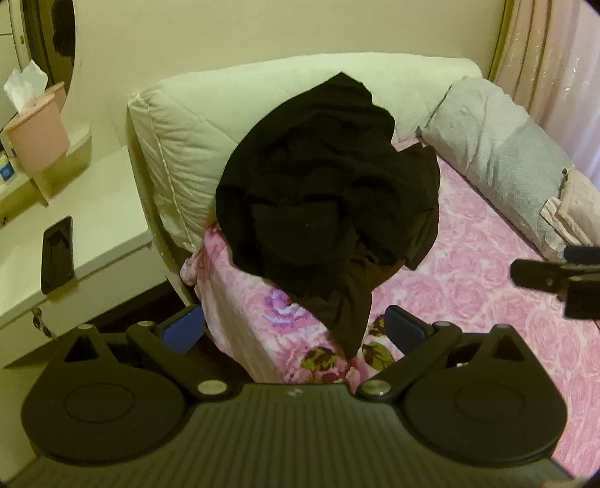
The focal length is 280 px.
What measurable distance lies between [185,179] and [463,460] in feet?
2.10

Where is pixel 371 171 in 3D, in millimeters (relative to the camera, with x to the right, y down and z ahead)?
(136, -151, 520)

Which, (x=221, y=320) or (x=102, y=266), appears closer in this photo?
(x=102, y=266)

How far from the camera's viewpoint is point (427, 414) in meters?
0.05

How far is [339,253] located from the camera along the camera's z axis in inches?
19.83

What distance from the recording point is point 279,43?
1.966 feet

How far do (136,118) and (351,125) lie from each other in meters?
0.50

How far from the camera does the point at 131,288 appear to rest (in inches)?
19.24

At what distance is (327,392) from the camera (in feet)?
0.20

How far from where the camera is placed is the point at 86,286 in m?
0.42

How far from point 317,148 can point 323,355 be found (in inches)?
16.18

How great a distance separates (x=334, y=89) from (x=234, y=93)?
24.5cm

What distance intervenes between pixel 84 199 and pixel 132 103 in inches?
9.48

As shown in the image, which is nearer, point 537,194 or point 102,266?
point 102,266

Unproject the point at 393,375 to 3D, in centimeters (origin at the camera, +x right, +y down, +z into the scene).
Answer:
(2.5, 3.4, 6.7)

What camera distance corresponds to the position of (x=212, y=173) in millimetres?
567

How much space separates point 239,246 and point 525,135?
0.95 metres

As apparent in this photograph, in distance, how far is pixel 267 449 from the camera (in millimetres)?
43

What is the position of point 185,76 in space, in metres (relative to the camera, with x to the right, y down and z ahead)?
(-0.247, -0.368, 0.480)

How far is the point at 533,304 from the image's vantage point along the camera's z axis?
52.2 centimetres
